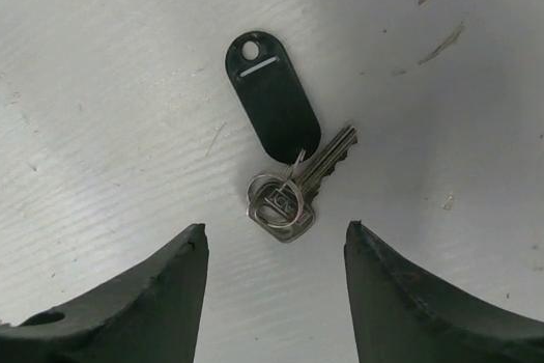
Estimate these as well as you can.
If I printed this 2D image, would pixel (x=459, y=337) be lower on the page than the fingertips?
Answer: Yes.
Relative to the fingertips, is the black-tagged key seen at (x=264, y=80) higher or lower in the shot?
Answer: In the shot, the black-tagged key seen at (x=264, y=80) appears higher than the fingertips.
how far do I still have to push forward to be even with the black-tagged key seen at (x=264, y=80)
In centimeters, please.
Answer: The along-axis distance from the fingertips to the black-tagged key seen at (x=264, y=80) works out to 4.4 cm.
